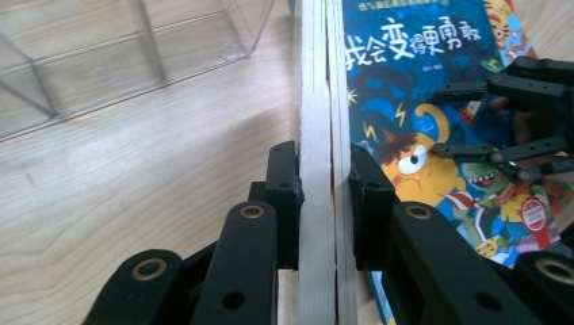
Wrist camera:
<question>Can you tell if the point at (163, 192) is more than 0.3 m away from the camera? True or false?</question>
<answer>false</answer>
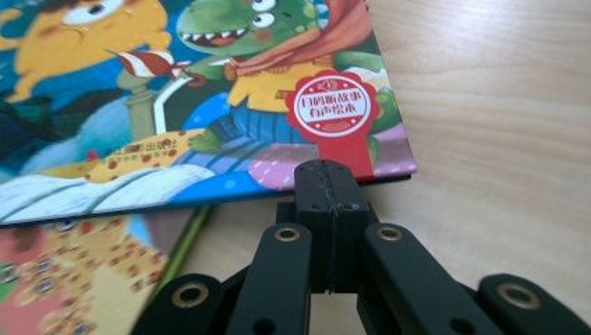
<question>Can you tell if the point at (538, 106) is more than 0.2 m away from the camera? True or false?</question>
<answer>false</answer>
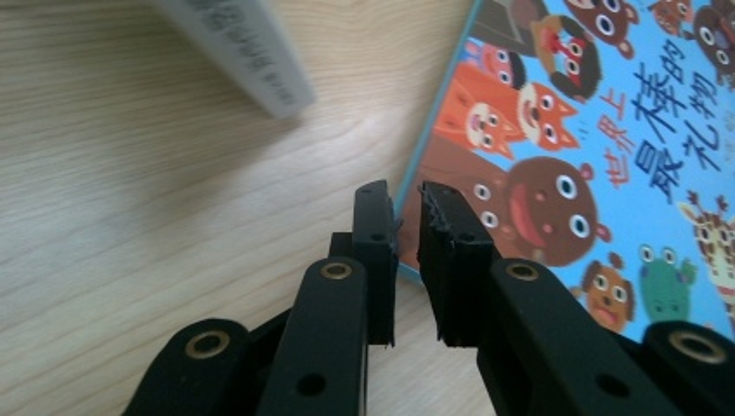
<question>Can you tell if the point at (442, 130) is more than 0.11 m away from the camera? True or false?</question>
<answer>true</answer>
